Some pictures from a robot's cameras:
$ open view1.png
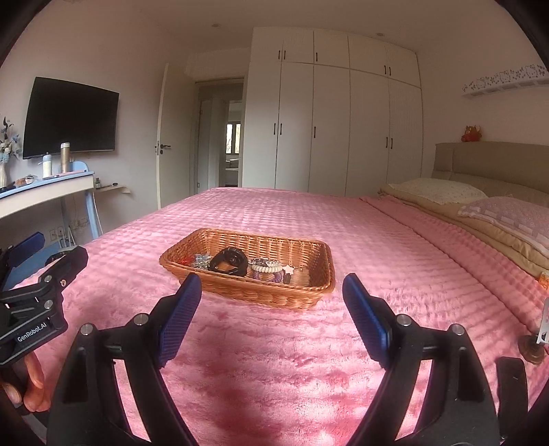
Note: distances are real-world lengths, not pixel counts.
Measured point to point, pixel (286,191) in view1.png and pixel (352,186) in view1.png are 104 cm apart.
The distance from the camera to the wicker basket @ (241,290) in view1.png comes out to 31 cm.
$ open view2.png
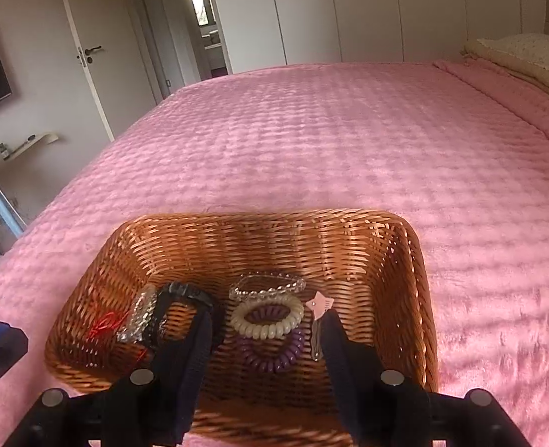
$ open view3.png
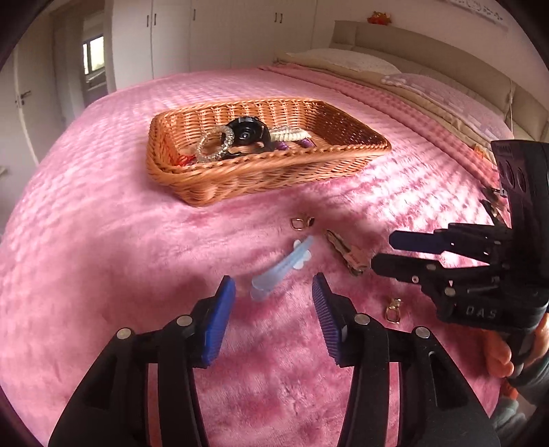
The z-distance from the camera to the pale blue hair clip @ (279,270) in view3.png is 16 cm.
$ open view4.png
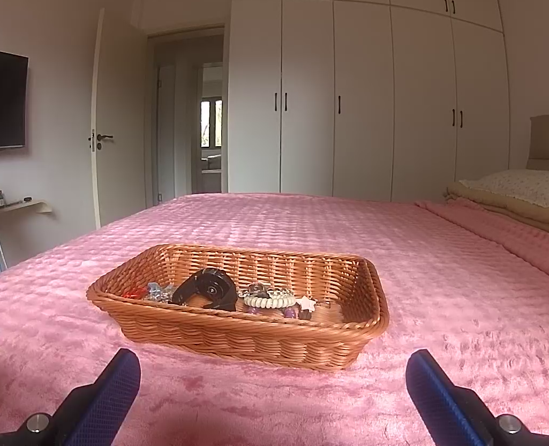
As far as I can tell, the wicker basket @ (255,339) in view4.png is 27 cm from the camera.
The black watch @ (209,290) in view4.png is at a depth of 36 cm.
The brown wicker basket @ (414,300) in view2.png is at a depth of 18 cm.
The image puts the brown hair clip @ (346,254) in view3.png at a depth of 18 cm.
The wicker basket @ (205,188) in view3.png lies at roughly 17 cm from the camera.
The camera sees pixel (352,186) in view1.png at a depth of 217 cm.
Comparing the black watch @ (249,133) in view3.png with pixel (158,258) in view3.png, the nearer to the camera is pixel (158,258) in view3.png.
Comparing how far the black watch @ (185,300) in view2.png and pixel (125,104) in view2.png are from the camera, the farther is pixel (125,104) in view2.png.
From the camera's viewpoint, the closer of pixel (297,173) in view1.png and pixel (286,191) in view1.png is pixel (286,191) in view1.png.
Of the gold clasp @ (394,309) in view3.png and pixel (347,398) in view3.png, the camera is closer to pixel (347,398) in view3.png.
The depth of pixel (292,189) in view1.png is 223 cm.
